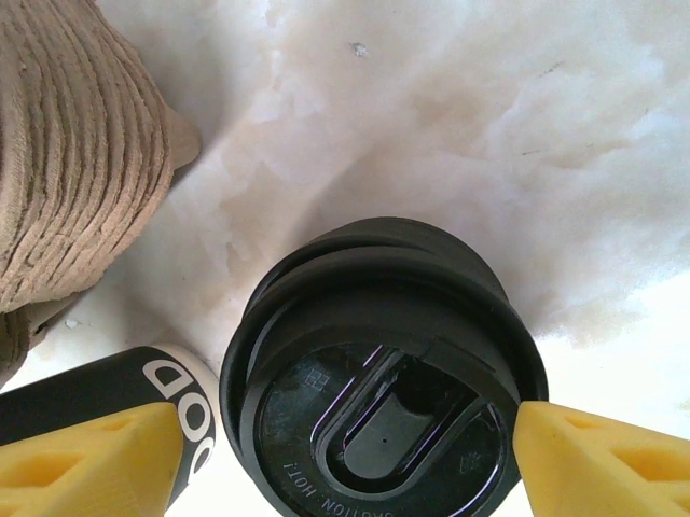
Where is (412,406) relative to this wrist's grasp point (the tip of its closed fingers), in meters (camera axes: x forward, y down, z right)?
(0.017, 0.002, 0.017)

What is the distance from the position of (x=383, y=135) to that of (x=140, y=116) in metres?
0.077

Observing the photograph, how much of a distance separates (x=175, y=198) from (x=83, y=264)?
0.193 feet

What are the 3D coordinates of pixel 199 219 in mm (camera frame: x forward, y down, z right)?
(182, -19, -62)

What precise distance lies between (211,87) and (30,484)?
0.144 m

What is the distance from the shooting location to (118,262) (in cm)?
20.4

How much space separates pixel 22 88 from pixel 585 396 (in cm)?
18.1

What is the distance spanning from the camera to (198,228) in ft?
0.602

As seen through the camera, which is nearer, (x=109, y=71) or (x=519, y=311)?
(x=109, y=71)

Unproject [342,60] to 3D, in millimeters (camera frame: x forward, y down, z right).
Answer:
(148, -71, -1)

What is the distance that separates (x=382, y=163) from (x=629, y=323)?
9.6 centimetres

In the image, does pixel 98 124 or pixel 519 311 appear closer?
pixel 98 124

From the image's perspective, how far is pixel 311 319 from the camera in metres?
0.109

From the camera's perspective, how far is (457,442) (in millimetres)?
110

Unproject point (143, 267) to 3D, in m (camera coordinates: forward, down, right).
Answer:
(0.199, 0.002, -0.095)

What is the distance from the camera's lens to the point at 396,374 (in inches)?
4.23

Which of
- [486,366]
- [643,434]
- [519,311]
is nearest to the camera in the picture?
[643,434]

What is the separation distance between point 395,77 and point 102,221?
4.04 inches

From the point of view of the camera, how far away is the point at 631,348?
13.5 cm

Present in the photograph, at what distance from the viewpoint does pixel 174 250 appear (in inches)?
7.51

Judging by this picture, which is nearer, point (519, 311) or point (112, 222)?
point (112, 222)

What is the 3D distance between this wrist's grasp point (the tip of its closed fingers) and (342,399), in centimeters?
1.8

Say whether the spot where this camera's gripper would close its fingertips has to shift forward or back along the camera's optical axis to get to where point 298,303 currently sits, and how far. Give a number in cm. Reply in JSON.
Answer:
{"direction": "forward", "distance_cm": 2.5}

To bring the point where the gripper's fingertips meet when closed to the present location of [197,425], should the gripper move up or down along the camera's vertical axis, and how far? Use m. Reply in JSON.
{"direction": "down", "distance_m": 0.033}

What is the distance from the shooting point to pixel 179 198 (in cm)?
18.4

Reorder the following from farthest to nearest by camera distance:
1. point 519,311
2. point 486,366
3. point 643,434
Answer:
point 519,311 > point 486,366 > point 643,434

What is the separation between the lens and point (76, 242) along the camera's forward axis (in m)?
0.121
